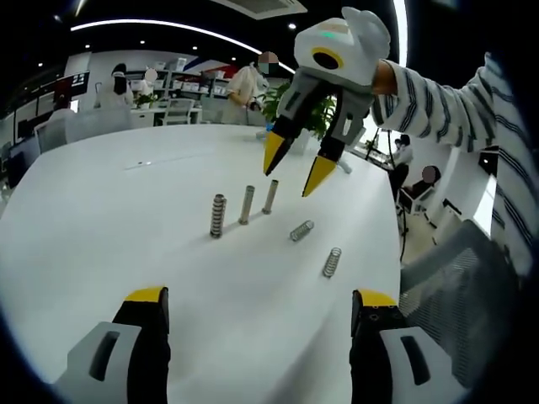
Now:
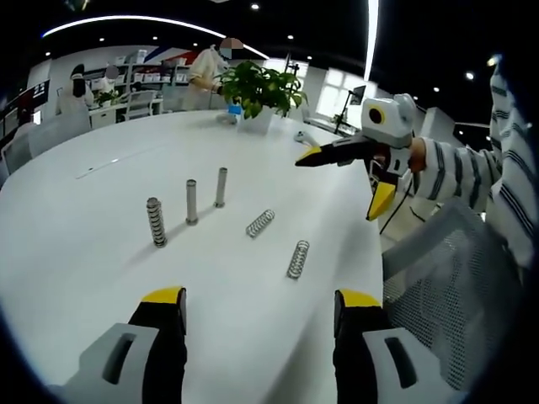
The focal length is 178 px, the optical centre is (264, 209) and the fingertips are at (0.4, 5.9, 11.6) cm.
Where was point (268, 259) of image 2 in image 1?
[307, 260]
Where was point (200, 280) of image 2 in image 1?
[243, 273]
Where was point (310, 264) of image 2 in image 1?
[341, 268]
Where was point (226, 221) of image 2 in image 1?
[272, 226]
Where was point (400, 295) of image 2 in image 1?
[414, 307]
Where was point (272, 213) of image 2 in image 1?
[312, 223]
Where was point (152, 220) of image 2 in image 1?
[215, 213]
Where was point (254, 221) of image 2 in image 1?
[297, 228]
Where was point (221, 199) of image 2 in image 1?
[269, 206]
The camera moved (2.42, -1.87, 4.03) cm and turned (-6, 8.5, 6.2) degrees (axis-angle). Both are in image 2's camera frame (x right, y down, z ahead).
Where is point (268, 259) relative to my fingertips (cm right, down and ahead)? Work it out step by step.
Same point in image 1: (307, 260)
Lens distortion: small
Corrected for the turn = (307, 260) rotated by (6, -8.5, -6.2) degrees = (283, 236)
Disparity in y = 236 - 259 = -23 px
Pixels from centre = 236 - 209 = 27 px
Depth = (focal length * move down - pixels from centre * move ahead) / disparity = (178 * (-1.87) - 27 * 4.03) / (-23) = (-332.86 - 108.81) / (-23) = -441.67 / (-23) = 19.2 cm
Right of the camera ~ 0.4 cm
Down from the camera ~ 5.6 cm
From the fingertips = (right, down, depth) - fingertips = (0.4, 5.6, 19.2) - (0.4, 5.9, 11.6) = (0.0, -0.3, 7.6) cm
Is that point where the fingertips would close? no
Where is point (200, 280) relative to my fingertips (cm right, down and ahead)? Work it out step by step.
Same point in image 1: (243, 273)
Lens distortion: too large to triangulate
Depth ~ 15.6 cm
Right of the camera ~ -6.3 cm
Down from the camera ~ 7.0 cm
From the fingertips = (right, down, depth) - fingertips = (-6.3, 7.0, 15.6) - (0.4, 5.9, 11.6) = (-6.7, 1.1, 4.0) cm
Is that point where the fingertips would close? no
